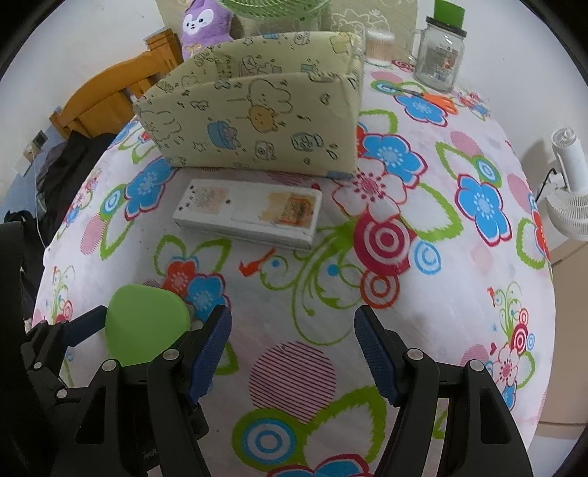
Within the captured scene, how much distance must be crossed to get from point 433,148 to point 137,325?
0.334 m

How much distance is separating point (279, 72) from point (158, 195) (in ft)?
0.682

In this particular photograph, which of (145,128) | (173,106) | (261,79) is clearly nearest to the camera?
(261,79)

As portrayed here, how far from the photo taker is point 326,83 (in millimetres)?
105

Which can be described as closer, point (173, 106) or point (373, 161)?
point (173, 106)

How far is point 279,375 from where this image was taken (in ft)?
0.442

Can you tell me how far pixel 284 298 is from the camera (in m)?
0.156

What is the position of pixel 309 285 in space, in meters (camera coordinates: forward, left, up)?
(0.158, -0.012, -0.024)

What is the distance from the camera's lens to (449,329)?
0.131 meters

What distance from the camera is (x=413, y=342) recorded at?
0.435ft

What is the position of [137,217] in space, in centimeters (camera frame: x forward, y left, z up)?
(20.4, 17.0, 3.8)

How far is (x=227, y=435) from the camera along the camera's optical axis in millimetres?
118

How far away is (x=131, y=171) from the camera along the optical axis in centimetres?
24.1

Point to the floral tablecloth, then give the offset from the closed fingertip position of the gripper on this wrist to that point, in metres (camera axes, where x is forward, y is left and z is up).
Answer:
[459, 294], offset (0.010, -0.130, 0.003)

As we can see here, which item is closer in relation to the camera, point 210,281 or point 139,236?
point 210,281

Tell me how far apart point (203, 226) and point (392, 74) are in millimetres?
408

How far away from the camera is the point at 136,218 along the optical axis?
204 mm

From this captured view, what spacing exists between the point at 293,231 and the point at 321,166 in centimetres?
6.3
